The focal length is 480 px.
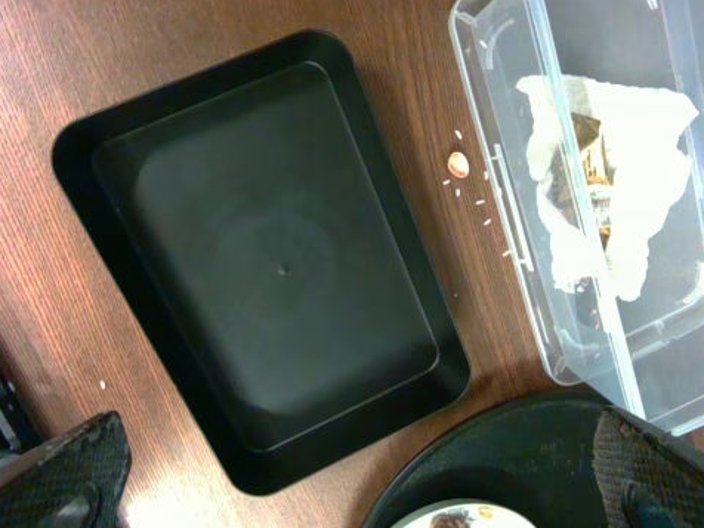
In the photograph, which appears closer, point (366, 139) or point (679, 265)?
point (366, 139)

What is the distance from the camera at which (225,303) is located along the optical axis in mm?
347

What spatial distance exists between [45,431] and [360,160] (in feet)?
0.964

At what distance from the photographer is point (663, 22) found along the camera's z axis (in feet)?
1.199

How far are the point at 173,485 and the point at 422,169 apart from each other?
0.303m

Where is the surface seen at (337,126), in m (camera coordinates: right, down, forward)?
(-0.010, -0.097, 0.339)

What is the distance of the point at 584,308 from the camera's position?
341 mm

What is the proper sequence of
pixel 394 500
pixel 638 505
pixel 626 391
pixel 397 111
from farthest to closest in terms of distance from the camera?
pixel 394 500
pixel 397 111
pixel 626 391
pixel 638 505

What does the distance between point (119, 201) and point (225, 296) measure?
3.71 inches

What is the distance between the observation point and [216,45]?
31.7 centimetres

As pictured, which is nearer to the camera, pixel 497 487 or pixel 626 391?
pixel 626 391

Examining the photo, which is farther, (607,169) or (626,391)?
(607,169)

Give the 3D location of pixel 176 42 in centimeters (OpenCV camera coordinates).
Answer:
(-11.3, -14.3, 31.3)

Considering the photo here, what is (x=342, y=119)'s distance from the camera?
33.9 centimetres

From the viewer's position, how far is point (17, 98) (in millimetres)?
303

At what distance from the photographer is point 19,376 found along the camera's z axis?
1.090 ft

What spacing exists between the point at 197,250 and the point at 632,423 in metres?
0.302

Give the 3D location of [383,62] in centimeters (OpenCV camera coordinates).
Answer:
(2.3, -14.2, 33.8)

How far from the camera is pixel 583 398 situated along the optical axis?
16.01 inches

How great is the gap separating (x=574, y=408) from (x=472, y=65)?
0.984ft

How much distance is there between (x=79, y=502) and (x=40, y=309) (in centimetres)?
29.5

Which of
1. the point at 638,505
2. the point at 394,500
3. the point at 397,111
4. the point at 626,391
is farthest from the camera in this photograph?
the point at 394,500

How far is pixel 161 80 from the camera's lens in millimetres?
315
